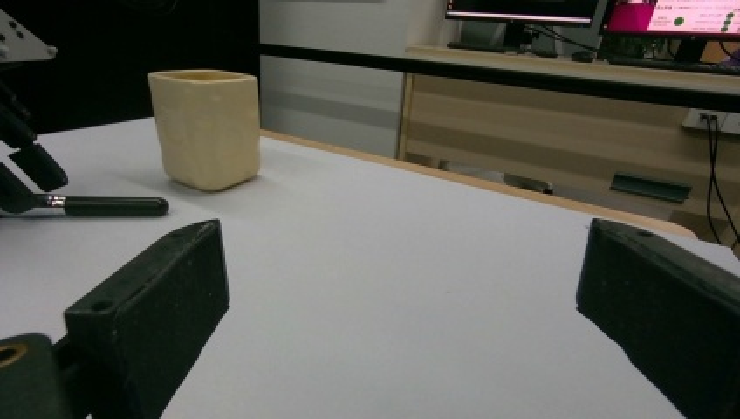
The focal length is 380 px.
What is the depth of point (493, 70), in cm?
108.5
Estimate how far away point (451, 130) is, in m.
1.535
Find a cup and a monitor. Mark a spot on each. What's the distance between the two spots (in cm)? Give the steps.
Cup: at (205, 100), depth ≈ 34.6 cm
Monitor: at (692, 21), depth ≈ 132.3 cm
Offset in the image plane ≈ 139.8 cm
Depth offset = 132.3 − 34.6 = 97.7 cm
Total distance = √(offset in the image plane² + depth offset²) = √(139.8² + 97.7²) = 170.6 cm
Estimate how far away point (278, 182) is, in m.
0.432
